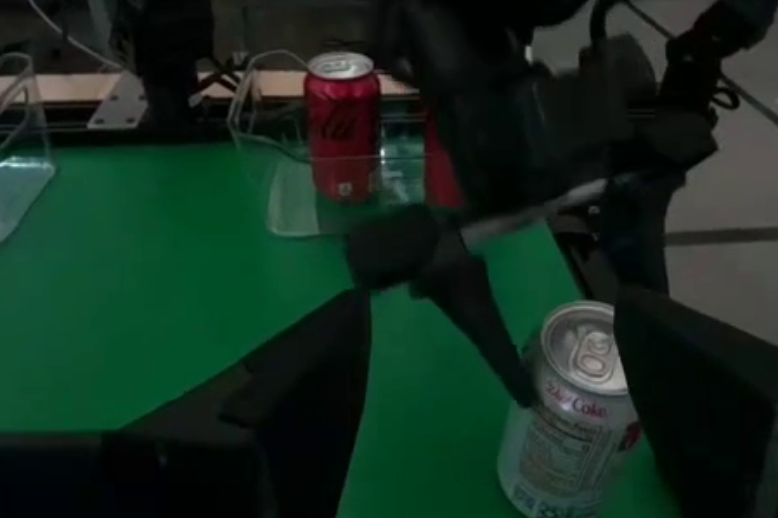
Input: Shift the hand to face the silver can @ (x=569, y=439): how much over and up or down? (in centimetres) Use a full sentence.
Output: The planar move that aligns the end effector with the silver can @ (x=569, y=439) is 5.0 cm to the right and 12.6 cm down.
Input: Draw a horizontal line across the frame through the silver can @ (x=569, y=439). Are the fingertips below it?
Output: No.
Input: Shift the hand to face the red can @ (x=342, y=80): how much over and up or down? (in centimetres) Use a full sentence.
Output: The planar move that aligns the end effector with the red can @ (x=342, y=80) is 8.9 cm to the left and 0.5 cm up.
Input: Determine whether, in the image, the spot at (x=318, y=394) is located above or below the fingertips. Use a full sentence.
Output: In the image, the spot at (x=318, y=394) is below the fingertips.
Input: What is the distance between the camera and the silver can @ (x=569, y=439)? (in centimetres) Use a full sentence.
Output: The camera sees the silver can @ (x=569, y=439) at a depth of 25.5 cm.
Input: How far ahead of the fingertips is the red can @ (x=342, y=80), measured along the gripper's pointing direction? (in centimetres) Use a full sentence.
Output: The approach depth from the fingertips to the red can @ (x=342, y=80) is about 37.4 cm.
